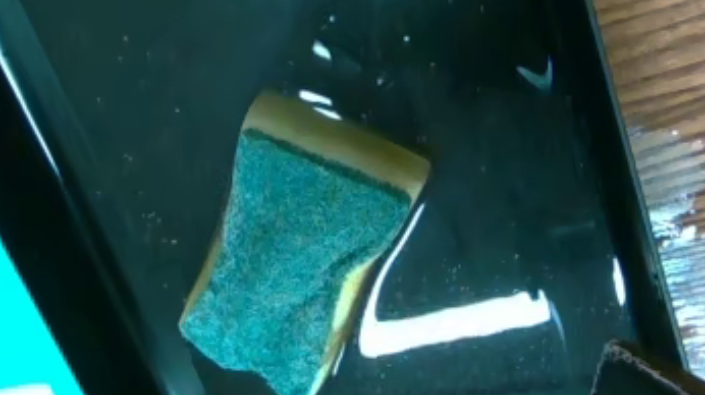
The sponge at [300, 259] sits 20.4 centimetres from the camera.
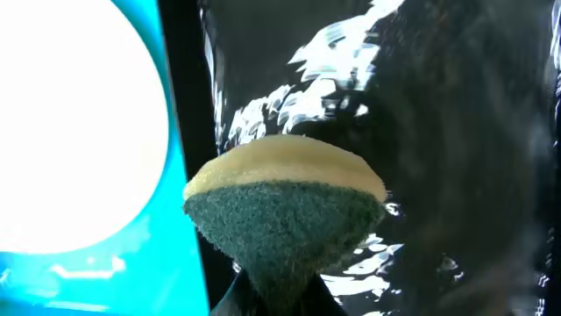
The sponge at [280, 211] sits 6.8 centimetres from the camera.
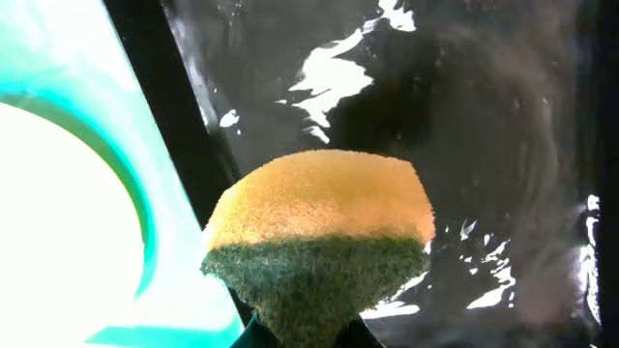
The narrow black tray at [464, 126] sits 14.8 centimetres from the camera.
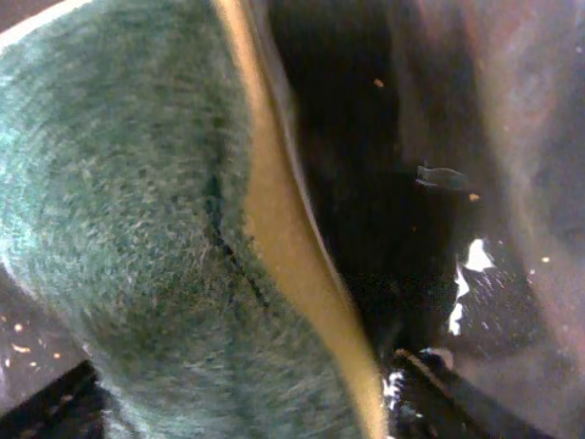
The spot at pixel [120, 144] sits 7.7 centimetres from the camera.
